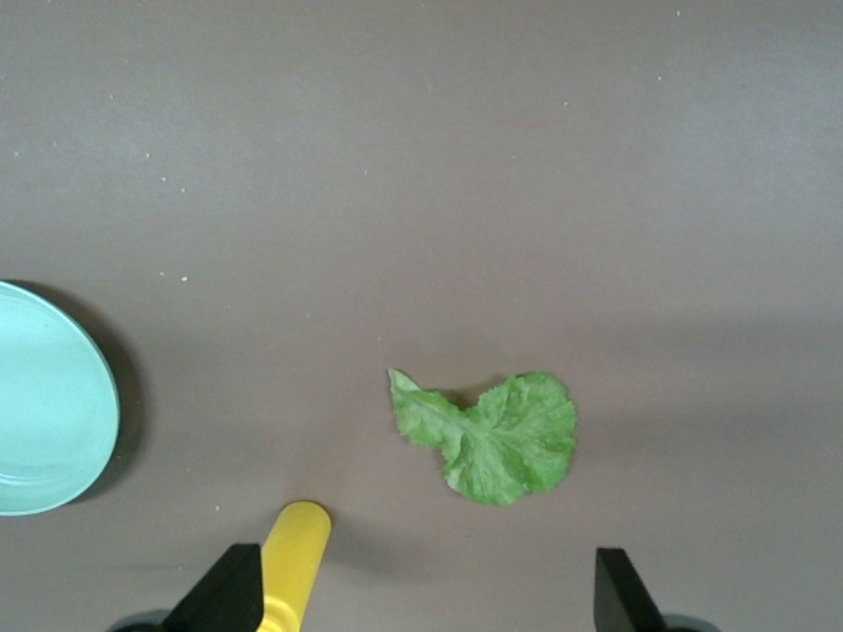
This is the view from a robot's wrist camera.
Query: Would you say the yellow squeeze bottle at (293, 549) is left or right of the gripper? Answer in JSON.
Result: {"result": "left"}
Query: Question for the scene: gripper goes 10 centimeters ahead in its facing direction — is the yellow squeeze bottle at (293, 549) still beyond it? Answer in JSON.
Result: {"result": true}
